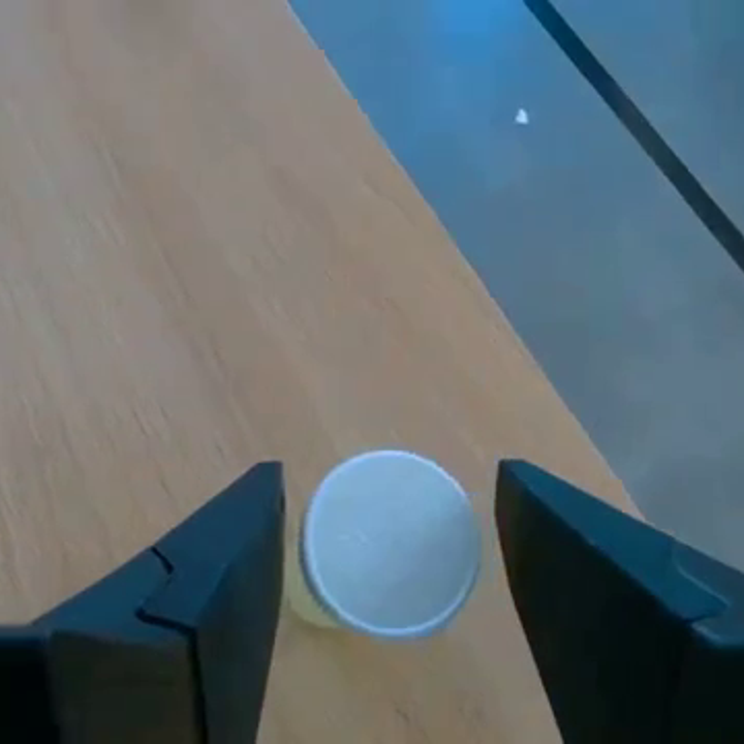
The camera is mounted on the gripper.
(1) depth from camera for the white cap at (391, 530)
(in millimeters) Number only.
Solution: 94
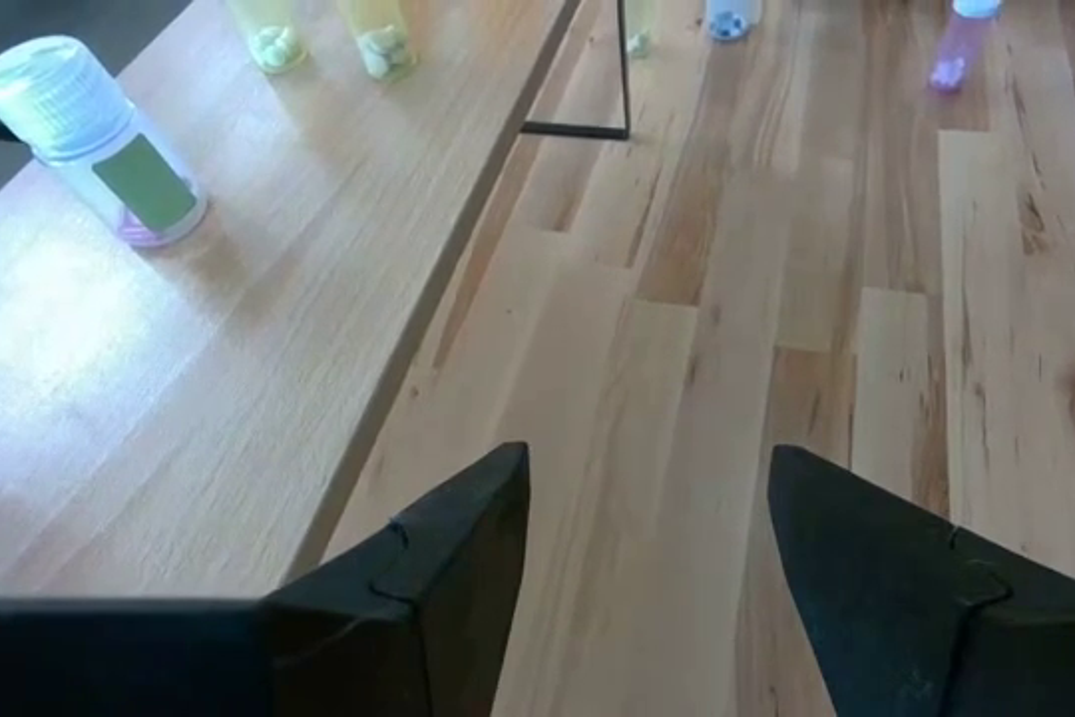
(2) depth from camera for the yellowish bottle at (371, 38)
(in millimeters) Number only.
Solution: 261
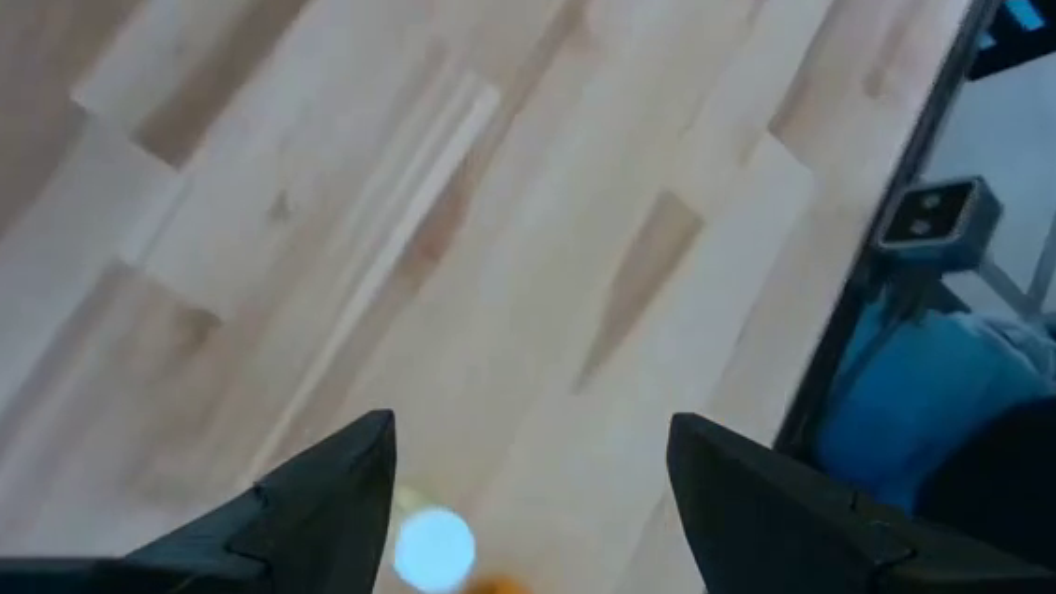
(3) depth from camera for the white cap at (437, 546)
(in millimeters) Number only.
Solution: 215
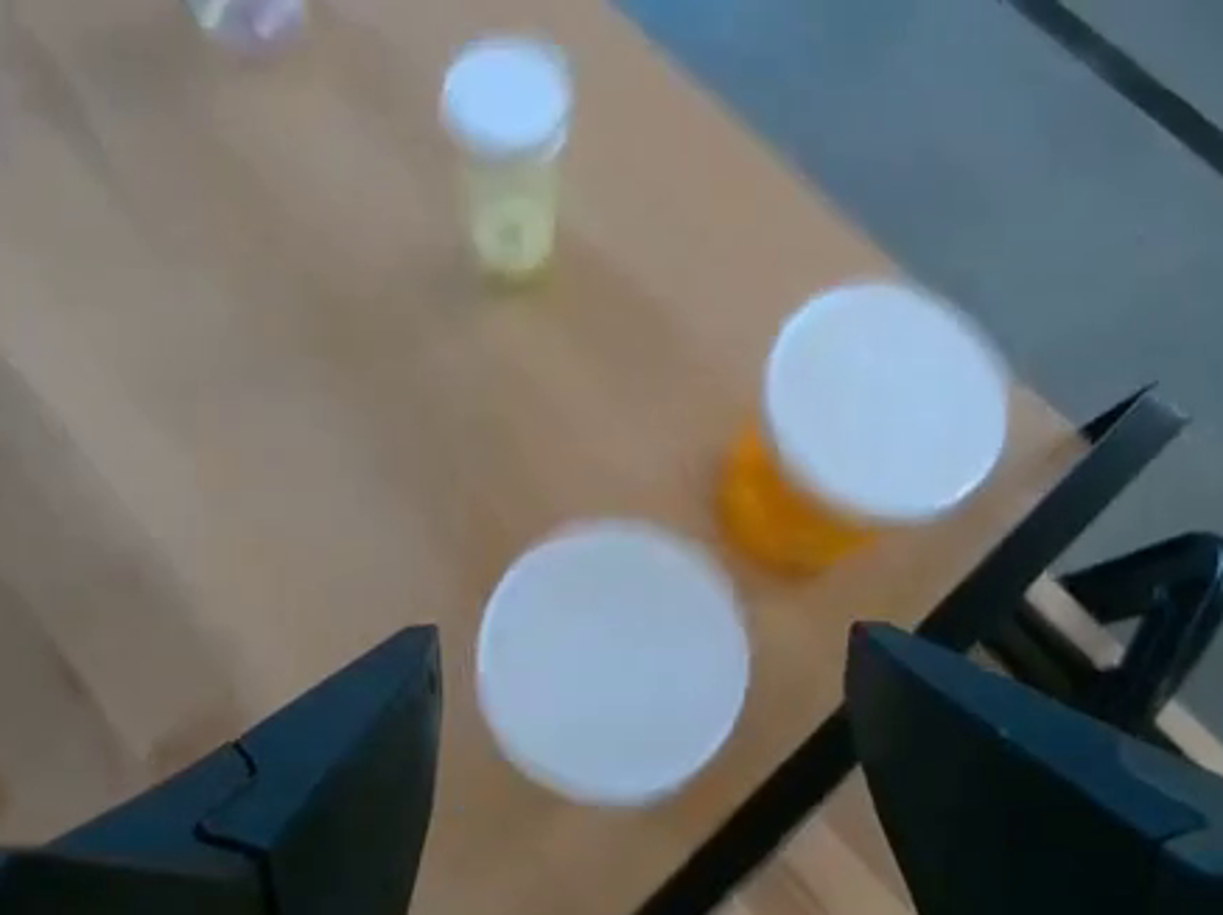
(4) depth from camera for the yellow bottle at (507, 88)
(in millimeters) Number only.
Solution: 183
